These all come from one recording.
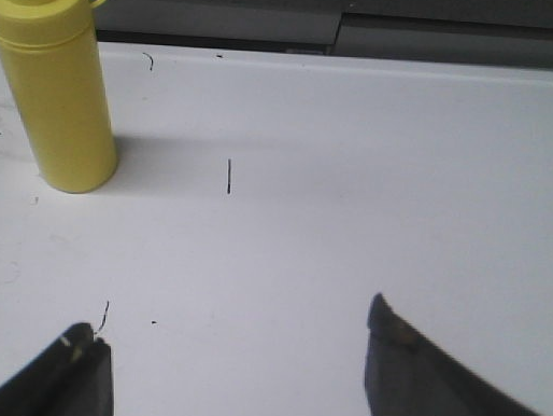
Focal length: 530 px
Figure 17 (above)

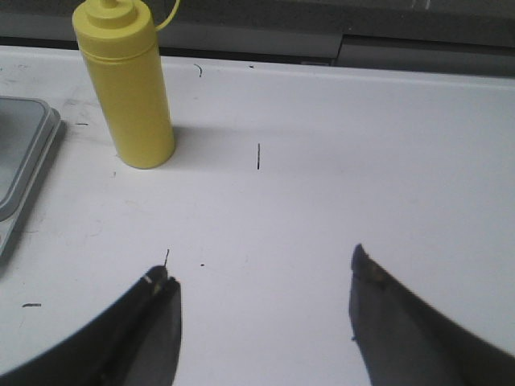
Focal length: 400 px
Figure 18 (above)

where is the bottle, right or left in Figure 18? Left
